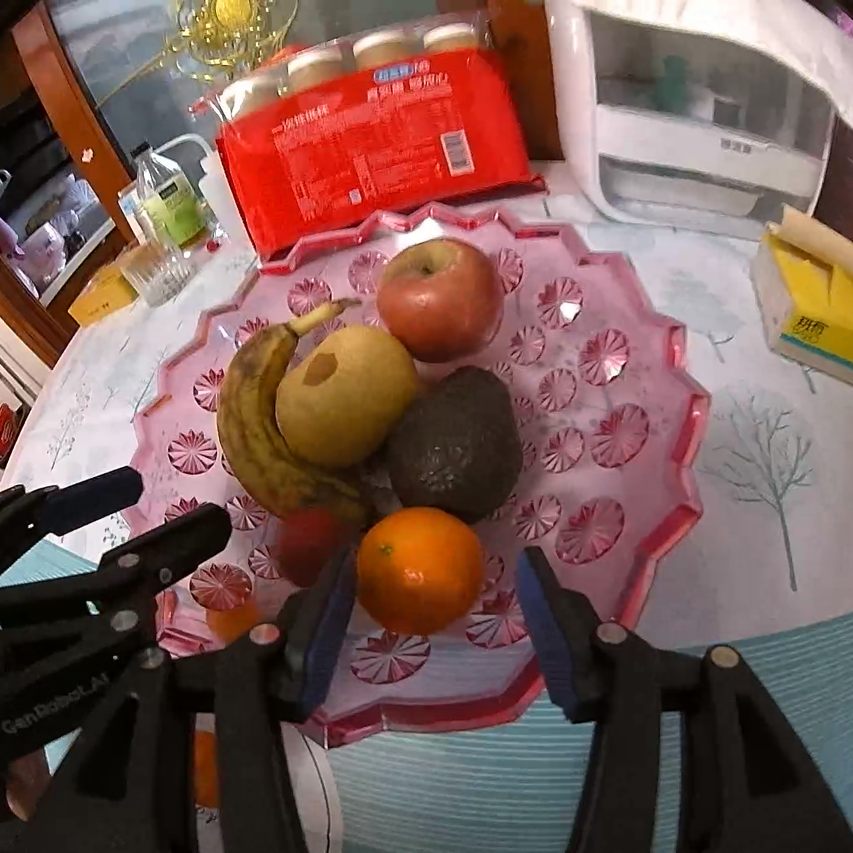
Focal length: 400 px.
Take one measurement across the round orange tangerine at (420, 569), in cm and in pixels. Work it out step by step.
True span ≈ 4.3 cm
Endpoints: (420, 506), (420, 636)
Apparent span = 636 - 506 = 130 px
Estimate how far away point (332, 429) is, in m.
0.169
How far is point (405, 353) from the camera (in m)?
0.183
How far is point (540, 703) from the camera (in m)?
0.144
